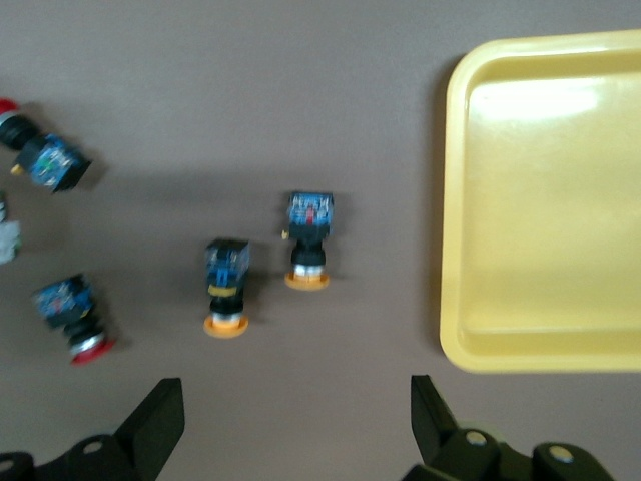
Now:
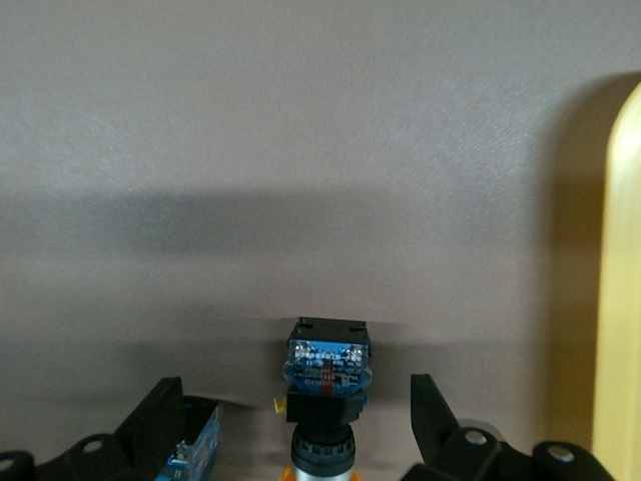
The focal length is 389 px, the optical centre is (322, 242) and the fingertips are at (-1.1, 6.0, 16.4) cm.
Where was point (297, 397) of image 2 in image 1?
[294, 226]
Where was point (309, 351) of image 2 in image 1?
[301, 200]
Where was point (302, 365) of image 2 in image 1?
[297, 209]
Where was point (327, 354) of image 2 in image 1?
[310, 202]
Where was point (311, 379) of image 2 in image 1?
[302, 216]
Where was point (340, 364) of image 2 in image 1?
[316, 207]
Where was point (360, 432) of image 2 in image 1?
[327, 248]
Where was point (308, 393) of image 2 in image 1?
[300, 224]
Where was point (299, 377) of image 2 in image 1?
[296, 216]
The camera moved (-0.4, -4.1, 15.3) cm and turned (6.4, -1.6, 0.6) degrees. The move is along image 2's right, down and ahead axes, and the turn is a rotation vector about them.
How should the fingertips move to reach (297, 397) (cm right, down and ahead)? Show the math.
Same point in image 1: (294, 226)
Lens distortion: small
Without the rotation = (294, 226) rotated by (-6.4, 1.6, -0.6) degrees = (305, 270)
Disparity in y = 270 - 397 = -127 px
Pixels from centre = 270 - 242 = 28 px
Depth = (focal length × move down - pixels from centre × move ahead) / disparity = (389 × (-4.1) - 28 × 15.3) / (-127) = (-1594.9 - 428.4) / (-127) = -2023.3 / (-127) = 15.9 cm
Right of the camera = (x - centre x) × depth / focal length = (297 - 322) × 15.9 / 389 = -1.0 cm
Down from the camera = (y - centre y) × depth / focal length = (397 - 242) × 15.9 / 389 = 6.3 cm
Offset = (right, down, depth) - fingertips = (-1.0, 6.3, 15.9) - (-1.1, 6.0, 16.4) = (0.1, 0.3, -0.5) cm
Is that point where the fingertips would close? yes
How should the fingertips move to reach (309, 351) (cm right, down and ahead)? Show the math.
Same point in image 1: (301, 200)
Lens distortion: small
Without the rotation = (301, 200) rotated by (-6.4, 1.6, -0.6) degrees = (312, 244)
Disparity in y = 244 - 351 = -107 px
Pixels from centre = 244 - 242 = 2 px
Depth = (focal length × move down - pixels from centre × move ahead) / disparity = (389 × (-4.1) - 2 × 15.3) / (-107) = (-1594.9 - 30.6) / (-107) = -1625.5 / (-107) = 15.2 cm
Right of the camera = (x - centre x) × depth / focal length = (309 - 322) × 15.2 / 389 = -0.5 cm
Down from the camera = (y - centre y) × depth / focal length = (351 - 242) × 15.2 / 389 = 4.3 cm
Offset = (right, down, depth) - fingertips = (-0.5, 4.3, 15.2) - (-1.1, 6.0, 16.4) = (0.6, -1.7, -1.2) cm
Is that point where the fingertips would close? no
